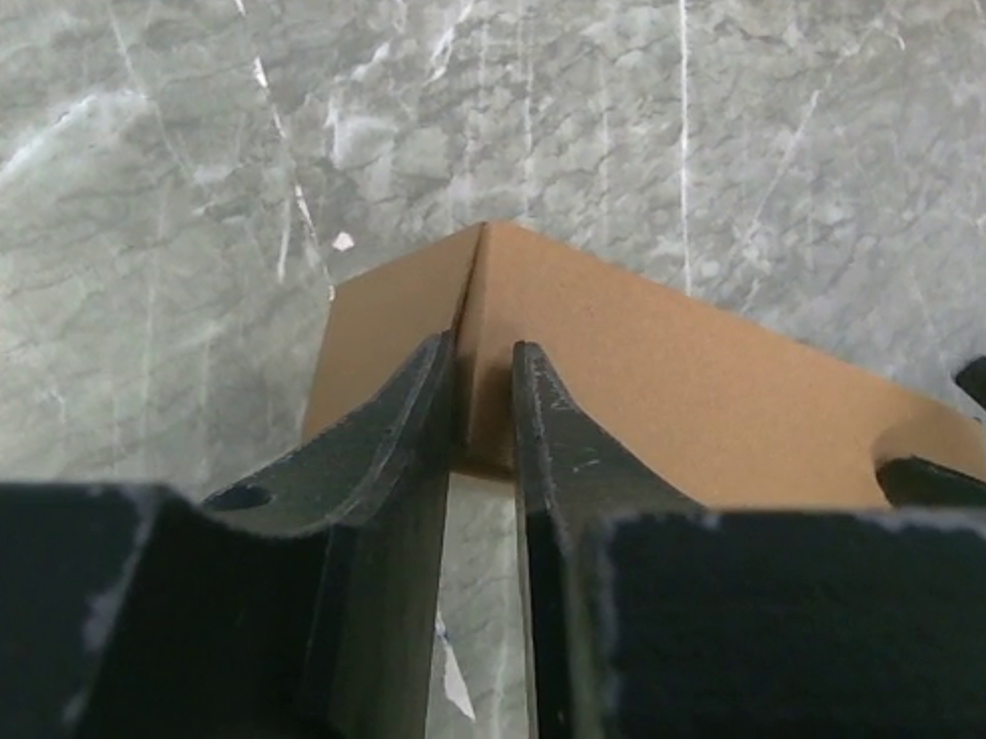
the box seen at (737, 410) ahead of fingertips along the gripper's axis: 1.0 cm
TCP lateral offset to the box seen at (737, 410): 5.8 cm right
